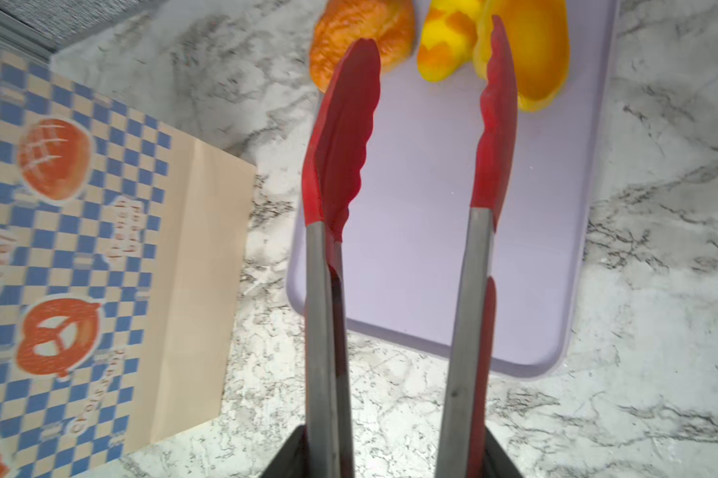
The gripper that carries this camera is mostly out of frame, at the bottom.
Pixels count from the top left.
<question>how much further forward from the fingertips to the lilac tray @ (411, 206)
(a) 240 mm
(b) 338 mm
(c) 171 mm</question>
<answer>(a)</answer>
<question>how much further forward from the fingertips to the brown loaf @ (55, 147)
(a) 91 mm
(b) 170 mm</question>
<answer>(b)</answer>
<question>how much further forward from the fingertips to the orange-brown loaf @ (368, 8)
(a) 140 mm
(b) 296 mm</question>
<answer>(b)</answer>
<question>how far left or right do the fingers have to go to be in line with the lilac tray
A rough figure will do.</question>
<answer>right 14 mm</answer>
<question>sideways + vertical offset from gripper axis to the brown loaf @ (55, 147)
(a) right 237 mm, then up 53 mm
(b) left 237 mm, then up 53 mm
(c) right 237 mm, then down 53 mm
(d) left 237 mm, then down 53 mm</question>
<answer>(b)</answer>
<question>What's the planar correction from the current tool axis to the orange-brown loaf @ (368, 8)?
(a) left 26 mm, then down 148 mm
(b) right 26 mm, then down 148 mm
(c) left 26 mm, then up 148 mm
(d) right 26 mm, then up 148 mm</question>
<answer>(c)</answer>
